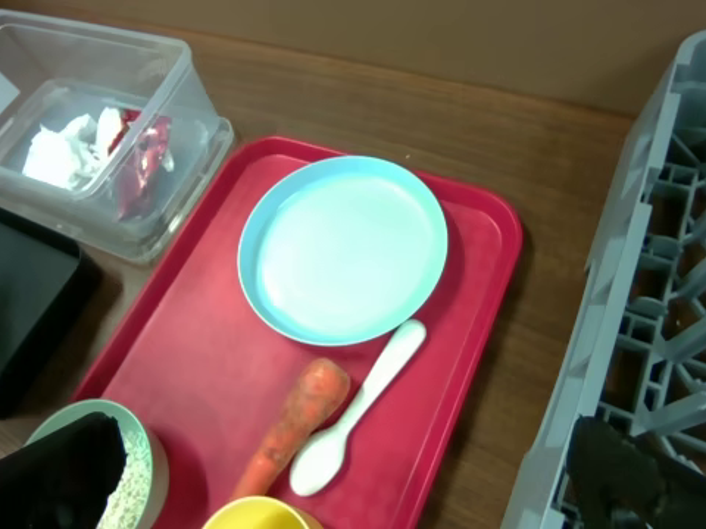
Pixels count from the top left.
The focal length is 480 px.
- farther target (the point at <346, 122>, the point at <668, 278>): point at <346, 122>
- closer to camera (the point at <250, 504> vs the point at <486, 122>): point at <250, 504>
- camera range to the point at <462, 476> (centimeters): 33.8
